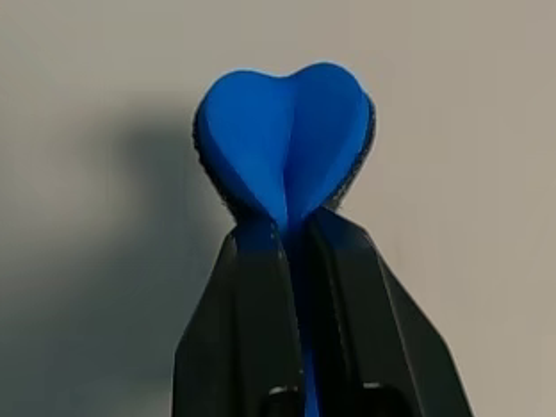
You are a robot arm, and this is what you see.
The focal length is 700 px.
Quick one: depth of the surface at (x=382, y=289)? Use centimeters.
10
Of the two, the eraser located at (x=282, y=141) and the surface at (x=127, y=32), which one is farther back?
surface at (x=127, y=32)
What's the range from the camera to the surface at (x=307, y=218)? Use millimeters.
122
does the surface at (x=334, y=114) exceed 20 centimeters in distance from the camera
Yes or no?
no
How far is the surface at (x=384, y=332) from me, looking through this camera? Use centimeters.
9
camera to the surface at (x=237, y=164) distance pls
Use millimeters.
126
